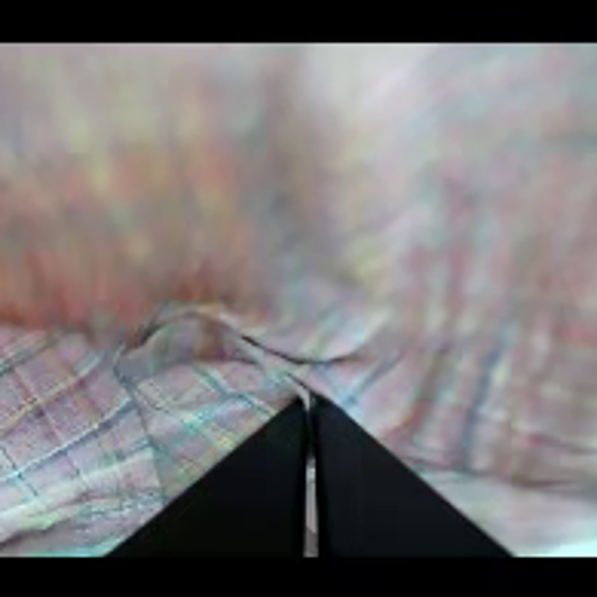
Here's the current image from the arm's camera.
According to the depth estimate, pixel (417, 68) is 6.3 inches from the camera.
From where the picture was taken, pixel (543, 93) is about 6.4 inches away.
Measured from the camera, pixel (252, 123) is 6.4 inches away.
